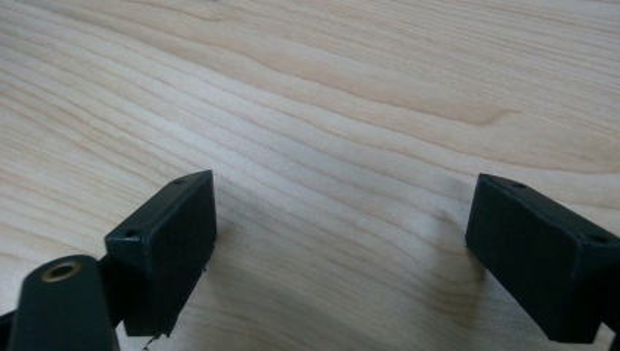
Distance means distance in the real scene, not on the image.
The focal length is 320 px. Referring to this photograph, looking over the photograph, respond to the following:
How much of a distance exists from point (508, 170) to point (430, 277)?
0.051 metres

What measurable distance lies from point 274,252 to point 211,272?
0.020m

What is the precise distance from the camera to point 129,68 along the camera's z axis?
13.7cm

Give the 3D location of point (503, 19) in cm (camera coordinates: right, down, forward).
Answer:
(9.3, -7.5, 15.1)

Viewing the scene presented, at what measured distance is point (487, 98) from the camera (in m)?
0.129

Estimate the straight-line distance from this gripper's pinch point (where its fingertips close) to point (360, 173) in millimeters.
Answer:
12

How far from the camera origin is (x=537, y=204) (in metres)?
0.070

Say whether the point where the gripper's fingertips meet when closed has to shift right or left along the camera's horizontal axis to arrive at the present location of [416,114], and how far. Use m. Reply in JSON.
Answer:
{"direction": "right", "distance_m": 0.033}

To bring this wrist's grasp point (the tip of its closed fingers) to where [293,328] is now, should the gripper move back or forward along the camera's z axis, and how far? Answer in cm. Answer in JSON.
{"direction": "back", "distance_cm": 2.2}

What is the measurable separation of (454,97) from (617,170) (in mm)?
62

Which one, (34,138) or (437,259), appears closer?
(437,259)

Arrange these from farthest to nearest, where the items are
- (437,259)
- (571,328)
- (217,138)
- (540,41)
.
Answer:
(540,41) → (217,138) → (437,259) → (571,328)

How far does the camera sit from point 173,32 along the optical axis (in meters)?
0.147

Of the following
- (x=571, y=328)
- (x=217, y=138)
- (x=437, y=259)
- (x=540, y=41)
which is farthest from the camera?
(x=540, y=41)

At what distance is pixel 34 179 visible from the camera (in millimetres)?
113

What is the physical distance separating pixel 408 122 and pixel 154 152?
0.097 meters

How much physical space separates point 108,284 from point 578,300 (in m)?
0.089

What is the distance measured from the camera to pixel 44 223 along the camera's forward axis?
105 mm

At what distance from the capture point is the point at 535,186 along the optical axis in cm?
11.1

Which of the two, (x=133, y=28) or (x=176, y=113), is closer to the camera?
(x=176, y=113)

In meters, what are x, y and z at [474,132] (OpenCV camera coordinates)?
(0.063, -0.016, 0.121)

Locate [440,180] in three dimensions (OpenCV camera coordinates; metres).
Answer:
(0.046, 0.002, 0.112)

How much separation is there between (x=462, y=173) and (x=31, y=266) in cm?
14.6

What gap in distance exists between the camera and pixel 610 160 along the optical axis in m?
0.116

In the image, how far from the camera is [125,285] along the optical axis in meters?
0.061

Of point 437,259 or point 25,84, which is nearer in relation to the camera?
point 437,259

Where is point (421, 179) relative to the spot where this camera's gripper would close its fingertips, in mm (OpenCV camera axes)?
(31, -5, 0)
